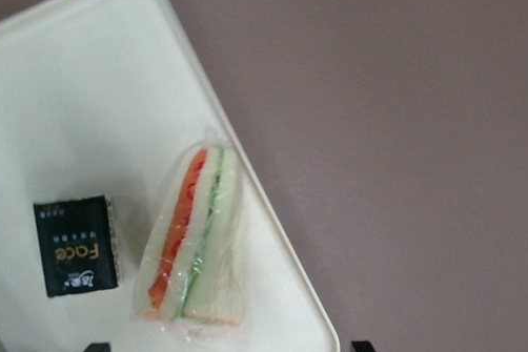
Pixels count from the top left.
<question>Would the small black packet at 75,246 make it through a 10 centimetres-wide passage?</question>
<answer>yes</answer>
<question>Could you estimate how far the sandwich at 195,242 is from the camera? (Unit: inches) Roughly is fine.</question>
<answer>I'd estimate 13 inches.</answer>
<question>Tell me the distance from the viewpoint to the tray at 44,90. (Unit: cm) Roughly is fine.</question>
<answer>Looks like 33 centimetres.</answer>
